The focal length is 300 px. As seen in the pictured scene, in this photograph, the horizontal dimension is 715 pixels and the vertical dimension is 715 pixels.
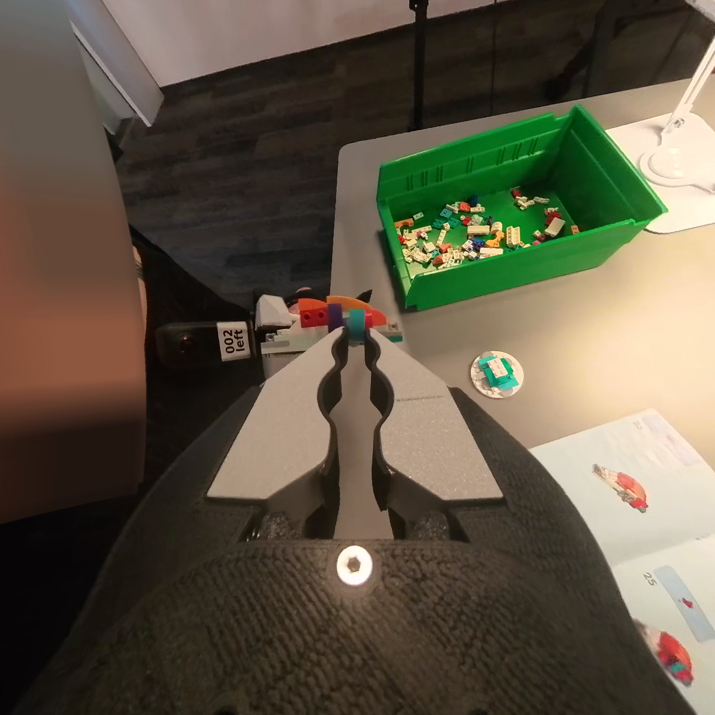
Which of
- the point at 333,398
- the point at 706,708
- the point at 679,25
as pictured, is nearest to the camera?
the point at 333,398

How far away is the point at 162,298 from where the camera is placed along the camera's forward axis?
294mm

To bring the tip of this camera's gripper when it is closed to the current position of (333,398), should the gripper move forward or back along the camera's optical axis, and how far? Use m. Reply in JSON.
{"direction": "back", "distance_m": 0.046}

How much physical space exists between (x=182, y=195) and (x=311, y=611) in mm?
2434

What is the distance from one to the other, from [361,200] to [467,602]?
2.016 ft

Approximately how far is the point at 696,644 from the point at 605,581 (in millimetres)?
403

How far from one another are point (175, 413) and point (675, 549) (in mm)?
501

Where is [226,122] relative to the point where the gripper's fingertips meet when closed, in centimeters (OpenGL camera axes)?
(-93.7, 166.3, -198.9)

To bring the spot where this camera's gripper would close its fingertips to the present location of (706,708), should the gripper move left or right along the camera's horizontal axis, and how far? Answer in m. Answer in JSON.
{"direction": "right", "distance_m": 0.297}

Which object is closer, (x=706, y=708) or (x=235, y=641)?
(x=235, y=641)

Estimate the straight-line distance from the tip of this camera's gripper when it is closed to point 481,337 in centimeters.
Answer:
31.9

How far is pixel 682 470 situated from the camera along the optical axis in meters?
0.31

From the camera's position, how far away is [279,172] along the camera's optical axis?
5.953 ft

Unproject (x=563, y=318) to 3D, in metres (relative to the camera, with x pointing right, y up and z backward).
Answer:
(0.280, 0.053, -0.408)

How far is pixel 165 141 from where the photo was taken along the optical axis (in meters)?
2.22

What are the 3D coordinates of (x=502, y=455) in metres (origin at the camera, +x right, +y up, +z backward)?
(0.036, -0.024, -0.073)

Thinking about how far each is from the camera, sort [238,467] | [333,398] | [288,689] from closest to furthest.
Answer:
1. [288,689]
2. [238,467]
3. [333,398]

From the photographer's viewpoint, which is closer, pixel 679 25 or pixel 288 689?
pixel 288 689

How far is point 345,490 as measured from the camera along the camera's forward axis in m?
0.38

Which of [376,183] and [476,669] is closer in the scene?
[476,669]

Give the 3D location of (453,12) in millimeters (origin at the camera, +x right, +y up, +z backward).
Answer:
(642, 2318, -2017)

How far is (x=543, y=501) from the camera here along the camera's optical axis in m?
0.06

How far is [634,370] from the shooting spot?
367 millimetres

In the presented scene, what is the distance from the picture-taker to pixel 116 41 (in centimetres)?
210.5

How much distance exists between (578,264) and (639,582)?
36.2 centimetres

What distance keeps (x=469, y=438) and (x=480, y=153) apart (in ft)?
1.68

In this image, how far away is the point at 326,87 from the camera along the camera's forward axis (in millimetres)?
2057
